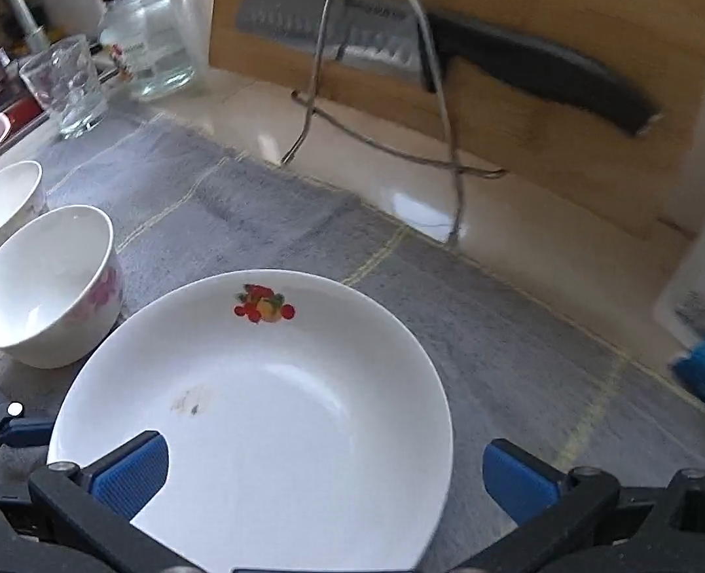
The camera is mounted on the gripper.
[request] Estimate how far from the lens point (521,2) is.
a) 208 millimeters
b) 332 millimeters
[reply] a
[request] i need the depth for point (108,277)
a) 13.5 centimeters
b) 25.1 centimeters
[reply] b
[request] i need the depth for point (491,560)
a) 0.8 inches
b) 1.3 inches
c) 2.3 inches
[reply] c
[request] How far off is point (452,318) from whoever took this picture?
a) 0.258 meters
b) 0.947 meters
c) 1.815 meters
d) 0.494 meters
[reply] a
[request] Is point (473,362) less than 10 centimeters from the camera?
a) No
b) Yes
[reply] a
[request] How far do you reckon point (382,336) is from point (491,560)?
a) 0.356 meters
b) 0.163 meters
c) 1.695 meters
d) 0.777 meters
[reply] b
